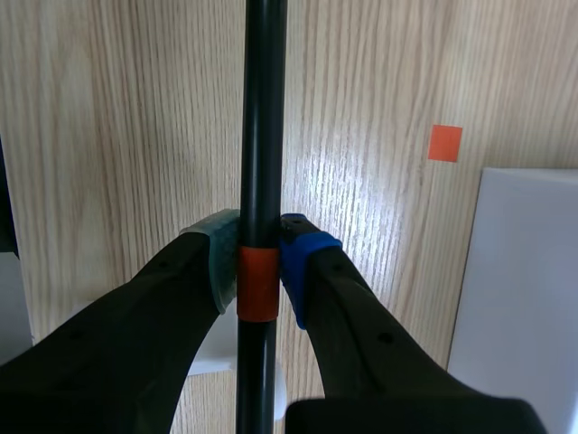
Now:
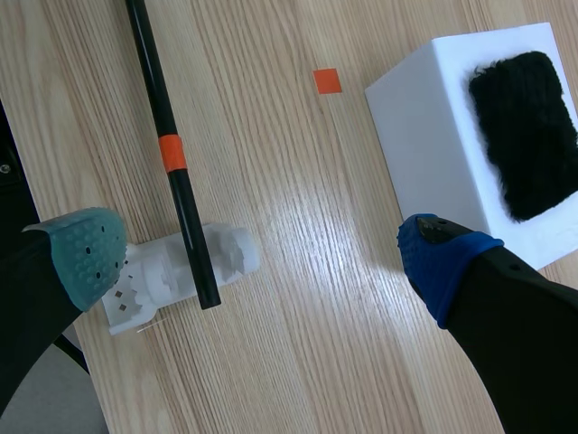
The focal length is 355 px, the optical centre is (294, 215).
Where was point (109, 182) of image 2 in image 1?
[120, 217]
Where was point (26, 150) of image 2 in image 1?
[12, 149]
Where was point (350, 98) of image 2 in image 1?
[463, 172]
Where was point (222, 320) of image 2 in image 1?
[214, 397]
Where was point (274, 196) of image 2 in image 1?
hidden
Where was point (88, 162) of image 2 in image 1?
[96, 184]
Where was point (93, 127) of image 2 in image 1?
[115, 137]
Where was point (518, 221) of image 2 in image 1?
out of view
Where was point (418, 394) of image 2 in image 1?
out of view
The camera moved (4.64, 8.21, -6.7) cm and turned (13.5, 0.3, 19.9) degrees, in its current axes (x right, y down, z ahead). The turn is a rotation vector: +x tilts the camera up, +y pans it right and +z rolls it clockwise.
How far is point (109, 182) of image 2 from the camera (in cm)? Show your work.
In image 1: (120, 217)
Lens distortion: small
Corrected for the turn = (120, 217) rotated by (-13.5, -0.3, -19.9) degrees = (135, 365)
Parallax in y = 365 - 182 = 183 px
Pixels from centre = 365 - 215 = 150 px
Depth = (focal length * move down - pixels from centre * move ahead) / parallax = (355 * 8.21 - 150 * (-6.7)) / 183 = (2914.55 - (-1005)) / 183 = 3919.55 / 183 = 21.4 cm
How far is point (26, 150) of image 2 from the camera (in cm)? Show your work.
In image 1: (12, 149)
Lens distortion: too large to triangulate
Estimated depth ≈ 20.0 cm
